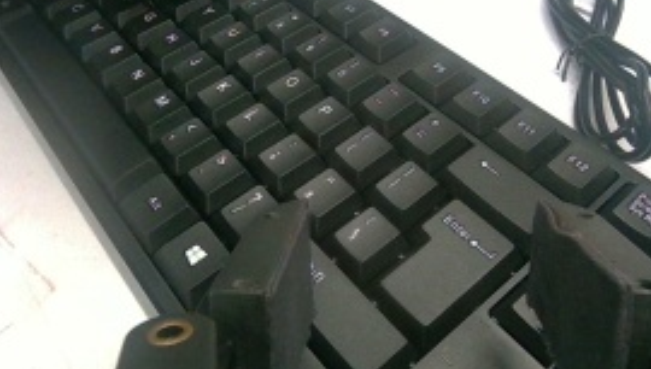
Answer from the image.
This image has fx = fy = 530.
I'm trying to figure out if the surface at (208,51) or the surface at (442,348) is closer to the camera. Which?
the surface at (442,348)

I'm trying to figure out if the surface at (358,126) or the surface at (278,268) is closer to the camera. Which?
the surface at (278,268)

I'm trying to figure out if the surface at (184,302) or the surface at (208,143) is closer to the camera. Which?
the surface at (184,302)

